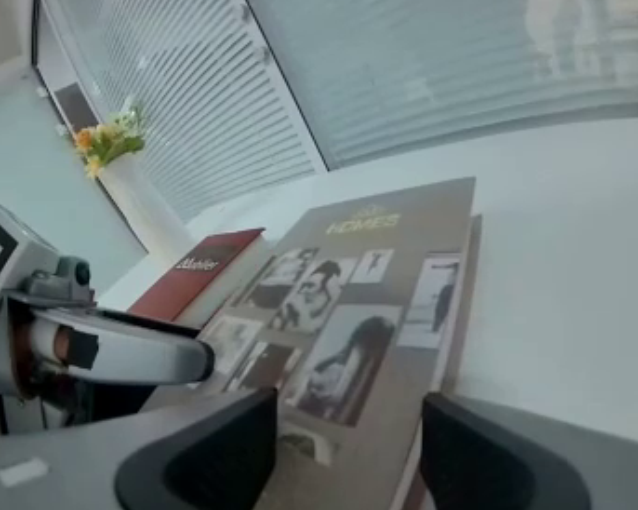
### Could you estimate how far the spot at (x=119, y=261) is from the camera? Tell me briefly.
Looks like 200.0 centimeters.

### Is it the spot at (x=281, y=341) or the spot at (x=480, y=93) that's farther from the camera? Tell me briefly.
The spot at (x=480, y=93) sits farther back.

### Of the spot at (x=551, y=66) and the spot at (x=447, y=324), which lies nearer to the camera? Tell me briefly.
The spot at (x=447, y=324) is nearer.

### Can you tell how far the spot at (x=449, y=226) is from the camera? Tell me briefly.
About 13.5 centimeters from the camera.

### The spot at (x=281, y=341) and the spot at (x=259, y=395): distance? Tell me briefly.
Approximately 4.8 centimeters.

### the camera and the spot at (x=259, y=395) more than 6 centimeters apart?
Yes

### Quick check: how far is the spot at (x=449, y=226) from the spot at (x=551, y=66)? Tell me briefly.
Around 38.9 centimeters.

